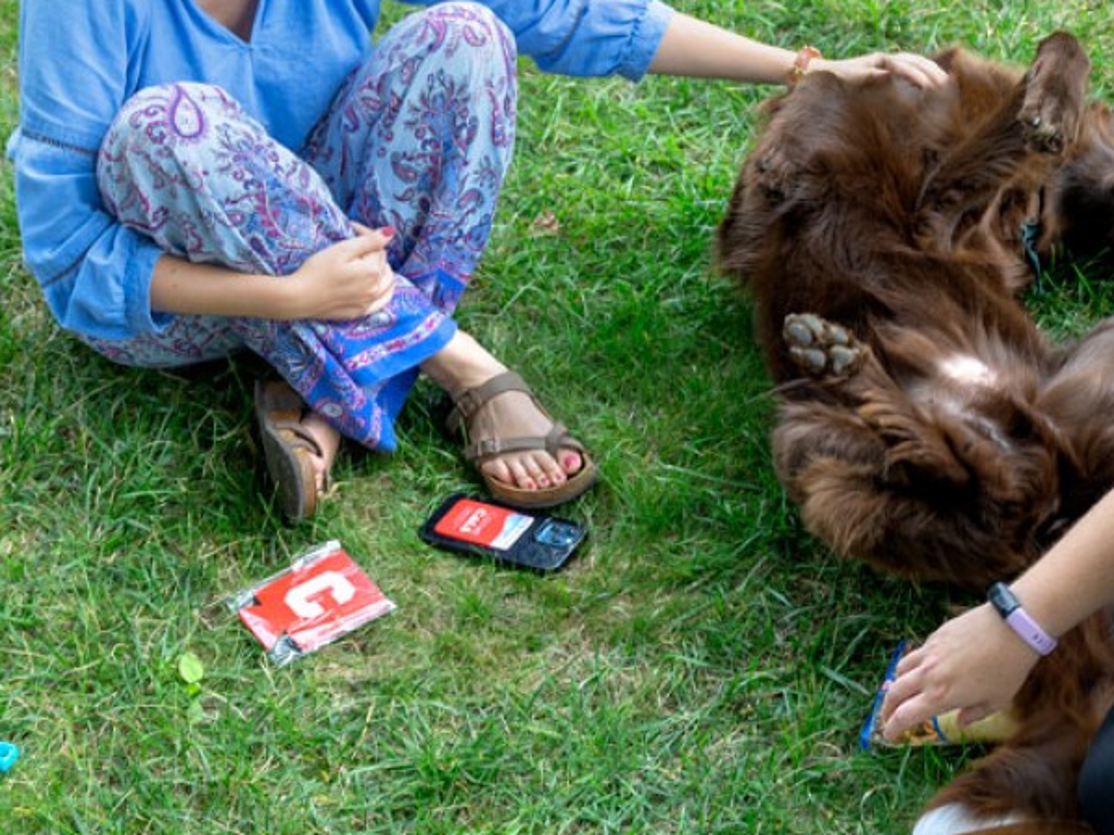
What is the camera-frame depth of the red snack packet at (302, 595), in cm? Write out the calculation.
Edges: (254, 639), (365, 571)
True size parallel to the image plane ~ 20.1 cm
Size in the image = sqrt((365 - 254)**2 + (639 - 571)**2) = 130 px
Focal length ~ 1990 px
Distance from the camera = focal length * true size / size in the image = 1990 * 20.1 / 130 = 307.7 cm
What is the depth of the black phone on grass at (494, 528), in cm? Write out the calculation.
Edges: (427, 517), (578, 550)
True size parallel to the image plane ~ 24.8 cm
Size in the image = sqrt((578 - 427)**2 + (550 - 517)**2) = 155 px
Distance from the camera = focal length * true size / size in the image = 1990 * 24.8 / 155 = 318.4 cm
